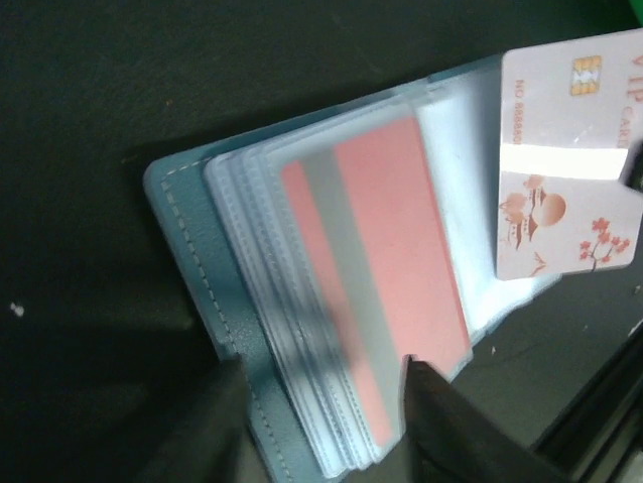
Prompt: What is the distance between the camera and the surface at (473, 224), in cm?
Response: 14.1 centimetres.

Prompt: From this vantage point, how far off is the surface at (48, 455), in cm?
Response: 7.7 centimetres.

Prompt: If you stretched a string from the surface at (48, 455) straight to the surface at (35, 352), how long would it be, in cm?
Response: 2.1 centimetres.

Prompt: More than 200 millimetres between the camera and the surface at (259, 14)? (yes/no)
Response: No.

